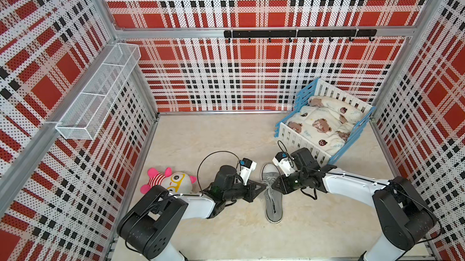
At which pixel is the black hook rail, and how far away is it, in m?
(249, 33), 0.895 m
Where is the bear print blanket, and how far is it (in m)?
(330, 125), 1.037 m
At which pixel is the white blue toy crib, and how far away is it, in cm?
(323, 119), 105.1 cm
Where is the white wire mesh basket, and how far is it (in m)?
(83, 120), 0.698 m
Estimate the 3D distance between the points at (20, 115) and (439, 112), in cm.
126.8
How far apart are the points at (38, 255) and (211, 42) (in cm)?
88.8
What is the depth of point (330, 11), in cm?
87.4
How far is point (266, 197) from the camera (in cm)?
89.3
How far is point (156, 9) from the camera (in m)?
0.860
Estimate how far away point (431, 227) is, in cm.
47.9
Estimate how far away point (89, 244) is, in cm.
78.6
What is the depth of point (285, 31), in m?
0.904
